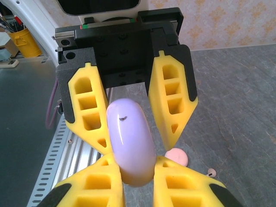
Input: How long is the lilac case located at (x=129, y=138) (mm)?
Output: 43 millimetres
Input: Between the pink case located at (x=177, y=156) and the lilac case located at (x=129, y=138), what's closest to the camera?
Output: the lilac case
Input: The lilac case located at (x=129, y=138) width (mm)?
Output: 19 millimetres
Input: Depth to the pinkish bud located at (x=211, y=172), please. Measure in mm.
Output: 333 millimetres
